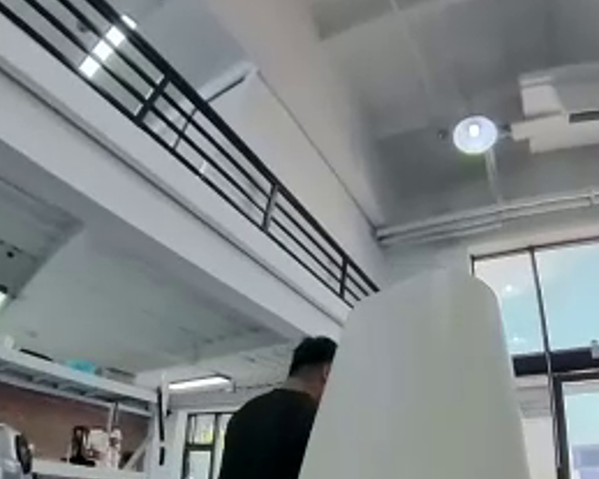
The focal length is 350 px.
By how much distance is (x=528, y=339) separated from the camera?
10.162 ft

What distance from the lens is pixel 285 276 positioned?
251.3 centimetres

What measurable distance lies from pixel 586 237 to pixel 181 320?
4.458 meters

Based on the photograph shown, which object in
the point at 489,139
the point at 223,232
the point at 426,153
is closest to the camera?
the point at 223,232

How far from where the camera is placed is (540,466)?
2.333 meters

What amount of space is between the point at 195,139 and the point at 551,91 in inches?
118.21

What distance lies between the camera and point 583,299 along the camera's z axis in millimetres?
2951

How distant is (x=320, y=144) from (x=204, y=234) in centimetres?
201.8

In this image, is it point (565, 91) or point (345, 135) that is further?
point (345, 135)

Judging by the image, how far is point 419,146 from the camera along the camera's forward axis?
407.6 cm

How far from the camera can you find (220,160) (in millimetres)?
2720

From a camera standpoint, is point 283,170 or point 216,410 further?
point 216,410

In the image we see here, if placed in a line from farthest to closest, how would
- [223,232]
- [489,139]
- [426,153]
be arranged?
[426,153] → [489,139] → [223,232]

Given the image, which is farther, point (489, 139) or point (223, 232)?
point (489, 139)

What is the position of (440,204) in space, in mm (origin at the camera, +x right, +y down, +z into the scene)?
(1702, -489, 4167)

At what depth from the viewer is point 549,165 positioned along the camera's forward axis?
356.2cm

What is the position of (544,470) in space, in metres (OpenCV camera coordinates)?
(2.313, 2.156, 2.280)

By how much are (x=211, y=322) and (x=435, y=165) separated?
314.7cm

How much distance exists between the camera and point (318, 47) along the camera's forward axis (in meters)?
3.430

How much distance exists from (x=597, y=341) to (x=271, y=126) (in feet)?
12.708

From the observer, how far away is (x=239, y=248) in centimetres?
233.3

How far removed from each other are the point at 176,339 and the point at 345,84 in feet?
10.184

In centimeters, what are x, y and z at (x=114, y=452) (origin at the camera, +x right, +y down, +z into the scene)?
(-109.3, 107.4, 167.0)
